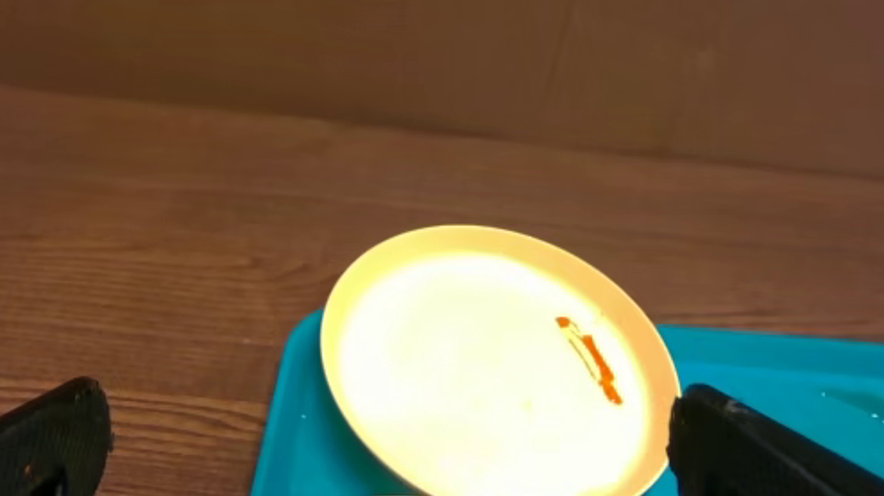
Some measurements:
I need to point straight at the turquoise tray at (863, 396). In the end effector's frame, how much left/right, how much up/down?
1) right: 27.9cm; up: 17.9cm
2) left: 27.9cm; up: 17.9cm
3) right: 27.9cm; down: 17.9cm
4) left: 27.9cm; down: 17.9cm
3) right: 27.9cm; down: 17.9cm
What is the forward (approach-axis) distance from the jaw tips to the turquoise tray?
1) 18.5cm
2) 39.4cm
1) 18.5cm
